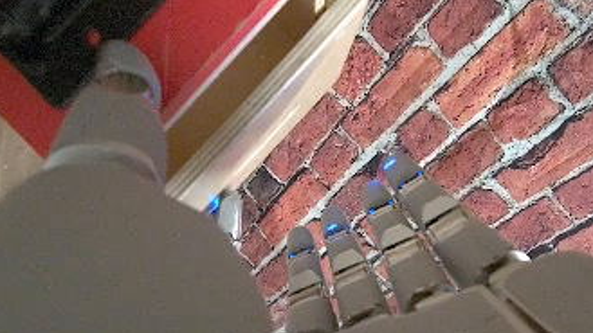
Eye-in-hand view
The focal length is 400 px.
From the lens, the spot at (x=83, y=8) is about 13 cm away.
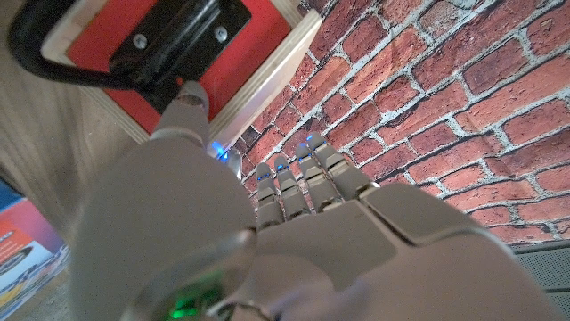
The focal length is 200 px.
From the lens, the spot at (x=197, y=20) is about 11 cm away.
